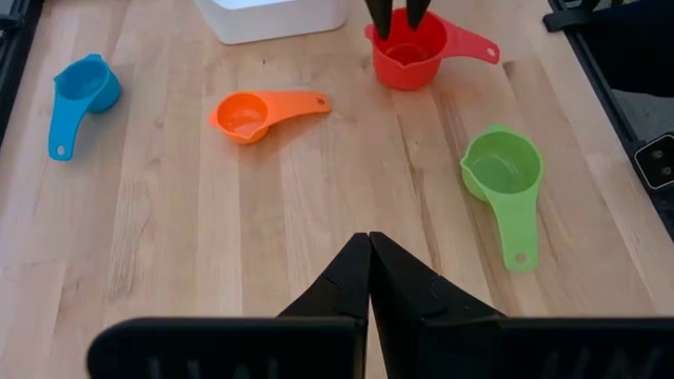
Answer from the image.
On a round trip from its current spot to the green measuring cup located at 501,162 and back, does the gripper's outbound leg head left in the camera view? -> no
On which side of the red cup located at 408,54, left or right as the camera sees it, should a brace go so it doesn't tip when the gripper pulls it sideways? -> left
